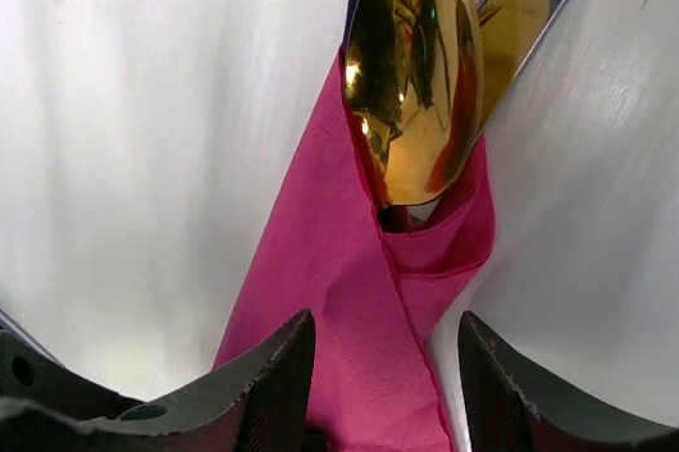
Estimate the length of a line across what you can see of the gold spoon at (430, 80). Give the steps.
Actual size ≈ 3.1 cm
Edges: (345, 80), (483, 80)
Size in pixels = 483 - 345 = 138 px
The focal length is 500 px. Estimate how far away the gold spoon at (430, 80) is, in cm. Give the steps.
Depth = focal length × actual size / size in pixels = 500 × 3.1 / 138 = 11.2 cm
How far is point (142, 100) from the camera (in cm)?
19.4
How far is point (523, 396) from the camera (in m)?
0.08
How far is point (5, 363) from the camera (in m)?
0.12
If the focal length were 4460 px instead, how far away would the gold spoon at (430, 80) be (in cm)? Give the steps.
Depth = focal length × actual size / size in pixels = 4460 × 3.1 / 138 = 100.2 cm
